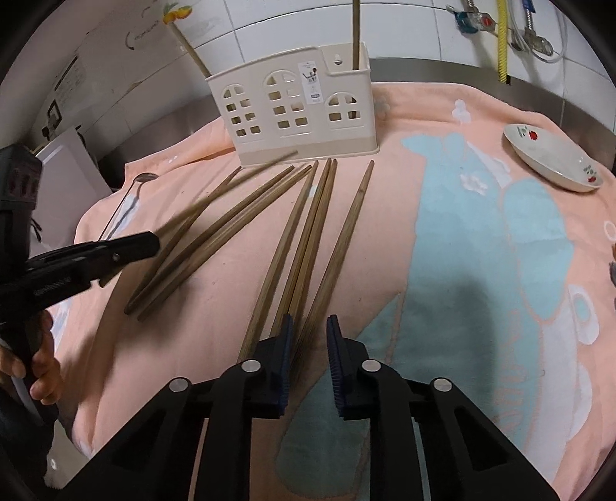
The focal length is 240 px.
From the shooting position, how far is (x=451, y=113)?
0.276 m

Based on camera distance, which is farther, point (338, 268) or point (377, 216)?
point (377, 216)

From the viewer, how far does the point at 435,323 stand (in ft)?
0.394

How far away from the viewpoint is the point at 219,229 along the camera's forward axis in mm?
224

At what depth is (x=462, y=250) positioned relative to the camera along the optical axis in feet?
0.479

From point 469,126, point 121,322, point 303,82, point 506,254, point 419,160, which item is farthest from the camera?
point 469,126

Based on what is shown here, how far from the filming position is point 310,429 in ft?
0.325

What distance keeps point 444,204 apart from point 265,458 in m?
0.228

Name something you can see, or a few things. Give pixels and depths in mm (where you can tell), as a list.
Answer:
- cream plastic utensil holder (296, 115): 234 mm
- shallow white ceramic dish (550, 162)
- loose chopsticks (303, 239): 183 mm

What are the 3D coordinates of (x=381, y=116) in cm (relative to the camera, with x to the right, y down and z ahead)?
(11.8, -23.3, 31.6)

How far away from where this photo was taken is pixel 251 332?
0.140 meters

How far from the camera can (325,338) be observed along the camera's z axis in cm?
13.1

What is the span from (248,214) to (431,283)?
17.4 centimetres

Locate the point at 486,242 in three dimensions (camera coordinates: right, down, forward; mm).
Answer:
(138, -15, 144)

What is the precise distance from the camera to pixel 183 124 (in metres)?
0.356

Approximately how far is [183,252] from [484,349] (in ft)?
0.823

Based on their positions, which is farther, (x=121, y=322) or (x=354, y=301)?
(x=121, y=322)

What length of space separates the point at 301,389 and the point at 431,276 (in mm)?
106
